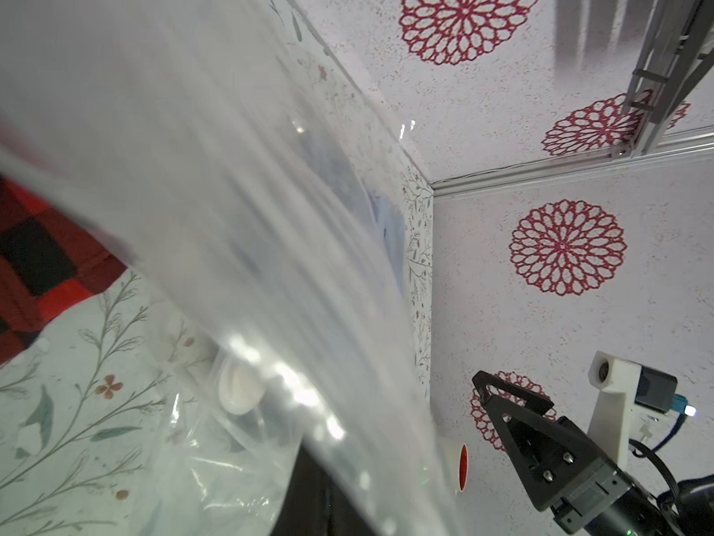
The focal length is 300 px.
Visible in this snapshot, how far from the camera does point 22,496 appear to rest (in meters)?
0.143

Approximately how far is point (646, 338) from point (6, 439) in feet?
2.898

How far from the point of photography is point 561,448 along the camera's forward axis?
0.874 feet

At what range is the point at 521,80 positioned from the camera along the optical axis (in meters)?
0.514

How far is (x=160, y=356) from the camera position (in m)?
0.202

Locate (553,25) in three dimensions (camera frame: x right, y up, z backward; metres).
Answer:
(0.264, 0.307, -0.426)

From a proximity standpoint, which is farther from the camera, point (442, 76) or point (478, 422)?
point (478, 422)

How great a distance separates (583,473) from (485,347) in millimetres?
547

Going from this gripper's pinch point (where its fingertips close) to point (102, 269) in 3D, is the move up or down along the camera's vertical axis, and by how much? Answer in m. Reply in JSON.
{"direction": "up", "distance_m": 0.049}

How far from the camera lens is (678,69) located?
0.346 meters

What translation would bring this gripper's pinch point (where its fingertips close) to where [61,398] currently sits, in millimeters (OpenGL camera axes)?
(-161, -20, -62)

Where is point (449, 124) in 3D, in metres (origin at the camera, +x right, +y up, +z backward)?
(0.183, 0.272, -0.619)

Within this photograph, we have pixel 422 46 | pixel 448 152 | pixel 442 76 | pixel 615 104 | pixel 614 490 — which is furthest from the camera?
pixel 448 152

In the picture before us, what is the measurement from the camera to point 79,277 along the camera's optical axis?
0.521 feet

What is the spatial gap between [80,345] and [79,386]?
0.022m

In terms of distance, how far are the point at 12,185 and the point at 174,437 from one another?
0.177m

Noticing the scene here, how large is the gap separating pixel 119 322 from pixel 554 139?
795 mm

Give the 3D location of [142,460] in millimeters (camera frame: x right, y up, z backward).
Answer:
(-145, -121, -191)

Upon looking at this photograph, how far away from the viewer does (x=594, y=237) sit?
0.692 m

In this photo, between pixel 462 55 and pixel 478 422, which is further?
pixel 478 422

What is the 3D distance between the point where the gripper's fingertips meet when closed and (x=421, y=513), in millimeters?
419

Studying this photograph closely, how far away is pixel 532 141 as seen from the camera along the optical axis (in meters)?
0.668

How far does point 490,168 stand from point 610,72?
0.289 metres

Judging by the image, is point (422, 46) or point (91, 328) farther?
point (422, 46)

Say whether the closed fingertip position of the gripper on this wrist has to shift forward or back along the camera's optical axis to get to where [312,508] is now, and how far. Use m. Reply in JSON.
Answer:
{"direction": "back", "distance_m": 0.036}

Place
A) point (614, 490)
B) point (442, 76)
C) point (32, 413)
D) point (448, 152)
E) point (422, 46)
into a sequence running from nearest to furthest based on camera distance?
1. point (32, 413)
2. point (614, 490)
3. point (422, 46)
4. point (442, 76)
5. point (448, 152)

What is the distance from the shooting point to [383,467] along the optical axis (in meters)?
0.078
